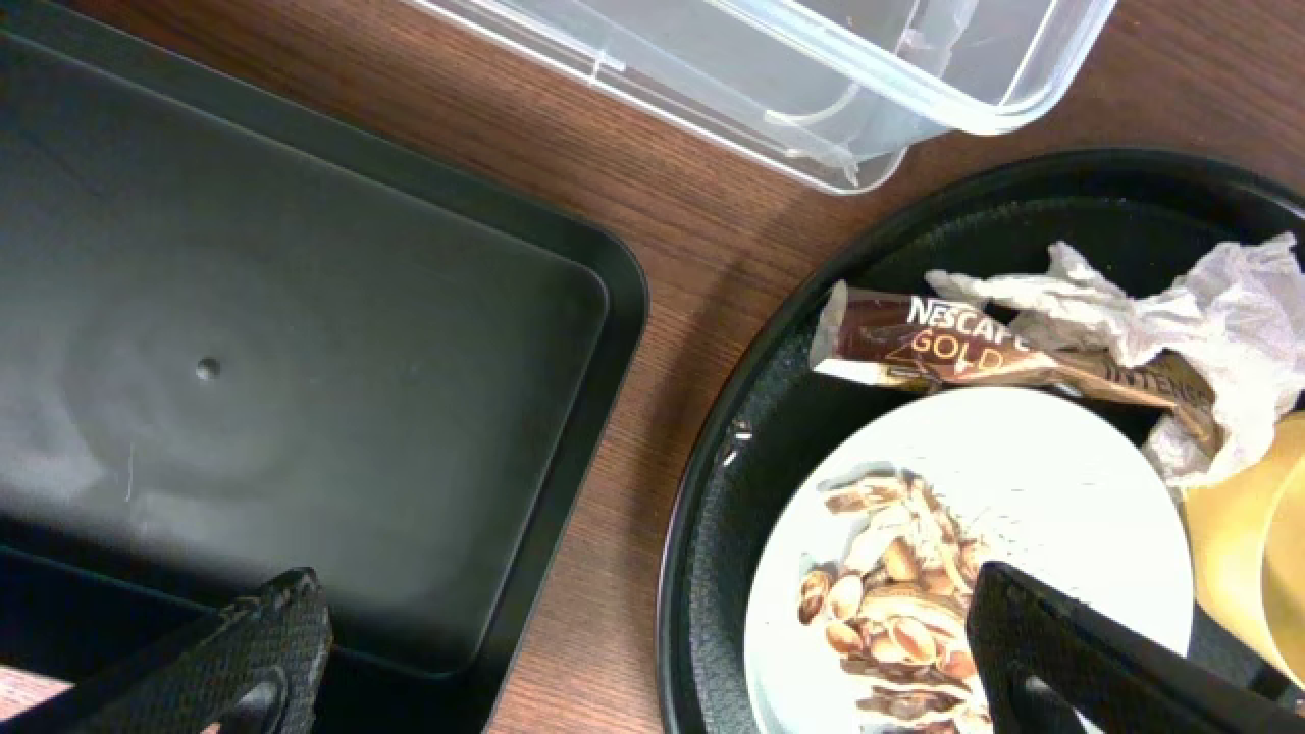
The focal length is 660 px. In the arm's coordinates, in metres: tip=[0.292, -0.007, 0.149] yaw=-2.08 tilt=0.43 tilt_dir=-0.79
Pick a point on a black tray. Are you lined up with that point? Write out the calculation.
Black tray: at (319, 333)
Spot straight below the gripper: (601, 441)
Offset right in the image ≈ -0.102 m
Offset up in the image ≈ 0.038 m
Image right, in the arm's axes = (cos(yaw), sin(yaw)) = (cos(-2.08), sin(-2.08)) = (-0.487, -0.873)
Image up, in the arm's axes = (-sin(yaw), cos(yaw)) = (0.873, -0.487)
Move = offset right × image right + offset up × image up = -0.102 × (-0.487, -0.873) + 0.038 × (0.873, -0.487) = (0.083, 0.071) m
Target = tip + move = (0.292, -0.007) + (0.083, 0.071) = (0.375, 0.064) m
Distance to move = √(0.083² + 0.071²) = 0.109 m
Lined up (within 0.02 m)? 0.109 ≥ 0.02, so no
